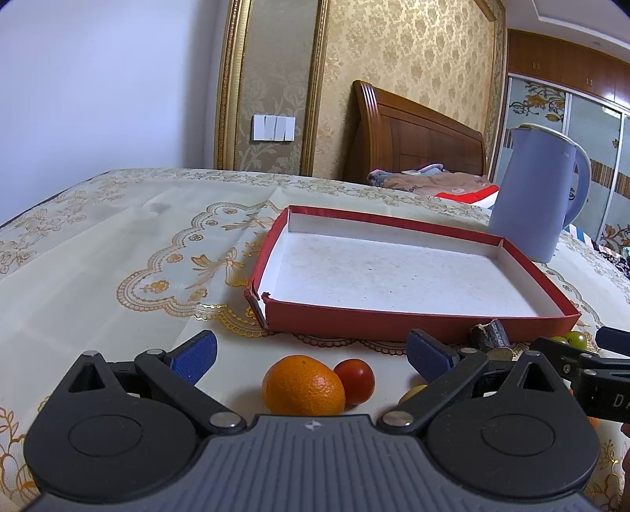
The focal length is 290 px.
ok so the point at (70, 351) and the point at (551, 247), which one is further away from the camera in this shot
Answer:
point at (551, 247)
From the camera, how far is the point at (189, 28) in cm? Leave out the unit.
Answer:
66.2
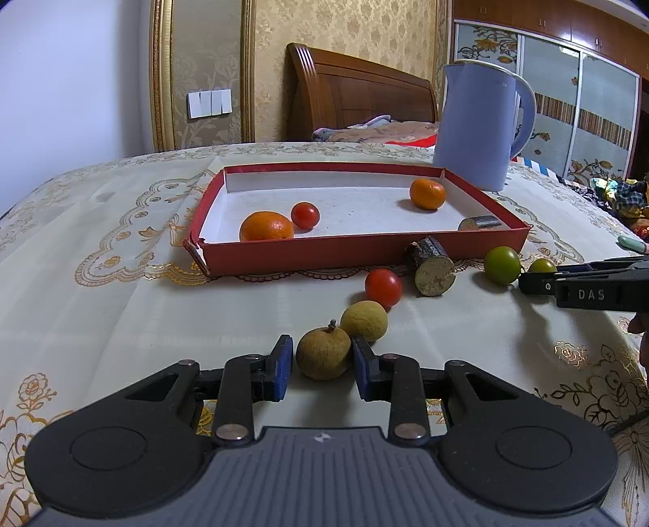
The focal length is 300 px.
ok so the point at (393, 46) and the point at (521, 384), which one is further away from the camera in this shot
Answer:
point at (393, 46)
From the camera, how far is the point at (527, 394) in cm? Leave out the unit.
Answer:
6.4
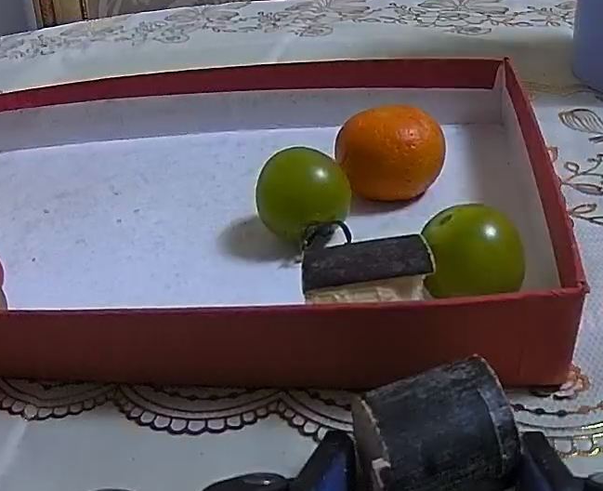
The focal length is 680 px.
ok so the point at (102, 281) and the point at (69, 152), which one is further away from the camera in this shot
Answer:
point at (69, 152)
From the camera, how far is the point at (572, 208) in cm? Leave out the unit.
Answer:
26.3
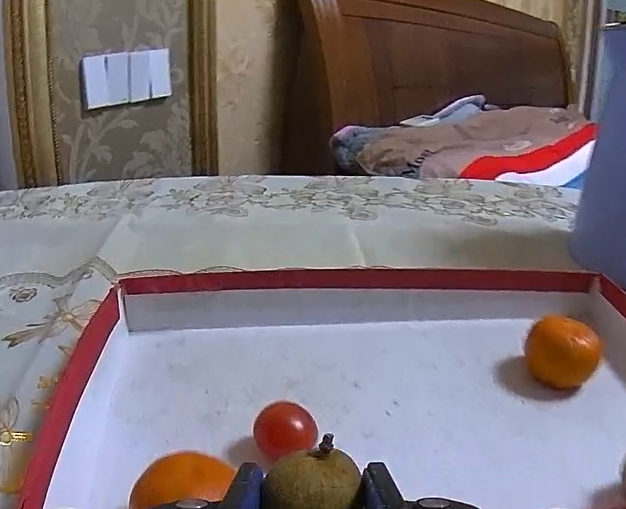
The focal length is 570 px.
ok so the point at (523, 320) and the point at (334, 226), which one is further away from the camera in this shot
Answer:
point at (334, 226)
From the camera, how far is the point at (204, 80) in cm? Leave out the unit.
Answer:
104.8
